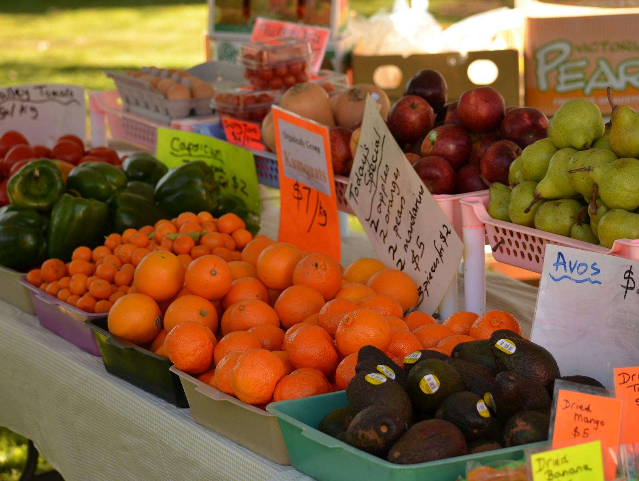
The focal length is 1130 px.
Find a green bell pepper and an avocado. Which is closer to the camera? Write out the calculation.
Green bell pepper: pixel (75, 225), depth ~ 165.4 cm
Avocado: pixel (428, 443), depth ~ 104.4 cm
Compare the depths: 104.4 < 165.4
Answer: avocado
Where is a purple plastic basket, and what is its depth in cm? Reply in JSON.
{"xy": [63, 319], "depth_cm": 148.6}
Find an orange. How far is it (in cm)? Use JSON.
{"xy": [301, 385], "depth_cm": 117.8}
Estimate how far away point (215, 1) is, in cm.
283.7
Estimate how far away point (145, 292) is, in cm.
139.8
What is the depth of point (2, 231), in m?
1.637
